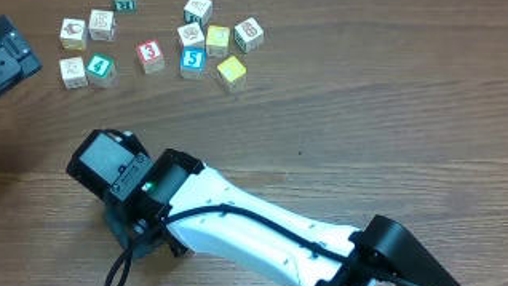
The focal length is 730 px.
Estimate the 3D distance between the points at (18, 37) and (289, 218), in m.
0.37
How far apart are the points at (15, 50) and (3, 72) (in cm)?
3.6
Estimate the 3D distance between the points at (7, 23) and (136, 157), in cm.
20.6
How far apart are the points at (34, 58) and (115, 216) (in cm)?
19.2
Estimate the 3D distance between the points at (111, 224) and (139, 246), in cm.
4.1
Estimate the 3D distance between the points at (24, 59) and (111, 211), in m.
0.19
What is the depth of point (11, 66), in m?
0.73
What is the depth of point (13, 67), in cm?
72.7
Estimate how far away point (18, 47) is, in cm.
74.9
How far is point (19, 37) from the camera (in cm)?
75.0
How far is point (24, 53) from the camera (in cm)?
74.9
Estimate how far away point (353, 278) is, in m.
0.52
